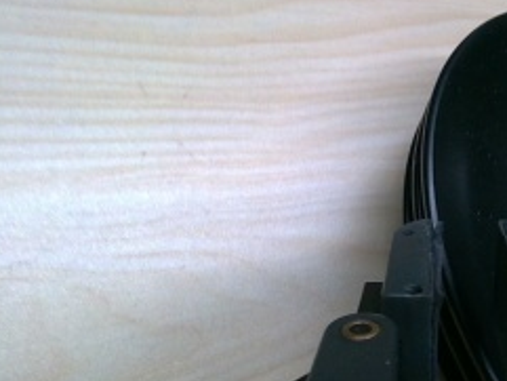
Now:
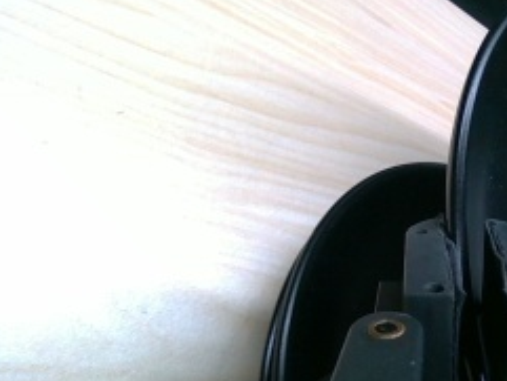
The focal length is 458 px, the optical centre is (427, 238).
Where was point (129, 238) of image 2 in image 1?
[252, 216]
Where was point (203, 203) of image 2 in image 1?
[294, 158]
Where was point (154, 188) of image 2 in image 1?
[248, 160]
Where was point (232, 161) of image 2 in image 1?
[299, 105]
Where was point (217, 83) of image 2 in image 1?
[250, 24]
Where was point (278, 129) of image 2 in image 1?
[325, 52]
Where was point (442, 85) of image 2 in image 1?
out of view
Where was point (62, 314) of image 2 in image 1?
[236, 300]
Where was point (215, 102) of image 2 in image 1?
[257, 47]
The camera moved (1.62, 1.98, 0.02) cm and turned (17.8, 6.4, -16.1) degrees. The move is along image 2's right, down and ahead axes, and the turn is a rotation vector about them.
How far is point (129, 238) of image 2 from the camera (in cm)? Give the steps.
In image 1: (252, 216)
Lens distortion: small
Without the rotation = (252, 216) rotated by (-17.8, -6.4, 16.1) degrees = (181, 302)
Parallax in y = 302 - 238 = 64 px
Pixels from centre = 302 - 238 = 64 px
Depth = (focal length * move down - pixels from centre * move ahead) / parallax = (458 * 1.98 - 64 * 0.02) / 64 = (906.84 - 1.28) / 64 = 905.56 / 64 = 14.1 cm
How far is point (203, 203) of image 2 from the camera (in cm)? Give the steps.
In image 1: (294, 158)
Lens distortion: small
Without the rotation = (294, 158) rotated by (-17.8, -6.4, 16.1) degrees = (248, 258)
Parallax in y = 258 - 203 = 55 px
Pixels from centre = 258 - 238 = 20 px
Depth = (focal length * move down - pixels from centre * move ahead) / parallax = (458 * 1.98 - 20 * 0.02) / 55 = (906.84 - 0.4) / 55 = 906.44 / 55 = 16.5 cm
